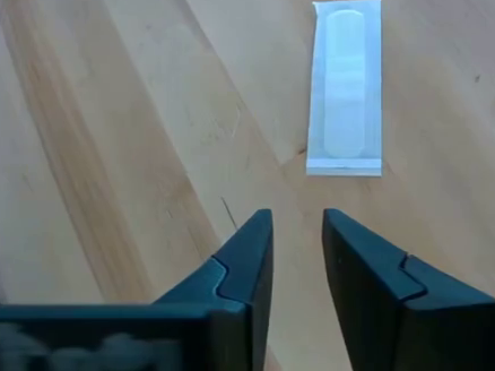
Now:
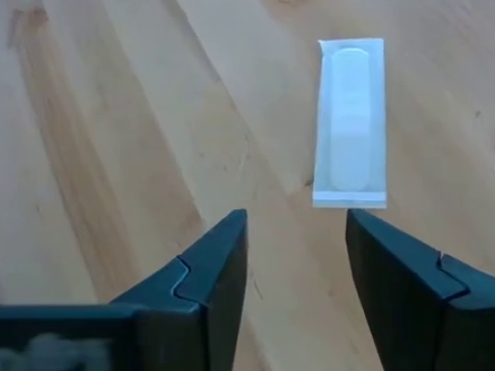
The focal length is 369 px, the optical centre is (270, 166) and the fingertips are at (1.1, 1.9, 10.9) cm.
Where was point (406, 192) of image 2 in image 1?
[401, 157]
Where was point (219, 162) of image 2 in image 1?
[210, 131]
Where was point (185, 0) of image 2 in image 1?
out of view
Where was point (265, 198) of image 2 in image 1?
[257, 167]
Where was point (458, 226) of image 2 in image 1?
[454, 193]
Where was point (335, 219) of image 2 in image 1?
[329, 188]
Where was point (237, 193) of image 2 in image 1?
[230, 163]
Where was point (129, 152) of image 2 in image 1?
[118, 121]
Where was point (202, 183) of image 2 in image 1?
[194, 153]
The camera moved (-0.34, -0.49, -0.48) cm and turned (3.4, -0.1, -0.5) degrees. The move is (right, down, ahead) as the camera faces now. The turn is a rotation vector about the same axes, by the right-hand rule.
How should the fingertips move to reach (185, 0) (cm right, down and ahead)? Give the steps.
Same point in image 1: out of view, so can't triangulate
Depth ≈ 23.5 cm
Right of the camera = (x - centre x) * depth / focal length = (185 - 270) * 23.5 / 369 = -5.4 cm
Down from the camera = (y - centre y) * depth / focal length = (0 - 166) * 23.5 / 369 = -10.6 cm
Offset = (right, down, depth) - fingertips = (-5.4, -10.6, 23.5) - (1.1, 1.9, 10.9) = (-6.5, -12.5, 12.6) cm
If I closed now, would that point be between the fingertips? no
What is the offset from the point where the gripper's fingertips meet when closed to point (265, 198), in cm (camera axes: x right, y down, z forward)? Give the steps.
Same point in image 1: (257, 167)
Lens distortion: small
Corrected for the turn = (257, 167) rotated by (-3.4, 0.1, 0.5) degrees = (258, 189)
Shift in y = 189 - 198 = -9 px, too small to triangulate
Depth ≈ 18.9 cm
Right of the camera = (x - centre x) * depth / focal length = (265 - 270) * 18.9 / 369 = -0.3 cm
Down from the camera = (y - centre y) * depth / focal length = (198 - 166) * 18.9 / 369 = 1.6 cm
Offset = (right, down, depth) - fingertips = (-0.3, 1.6, 18.9) - (1.1, 1.9, 10.9) = (-1.4, -0.3, 8.0) cm
If I closed now, would that point be between the fingertips? no
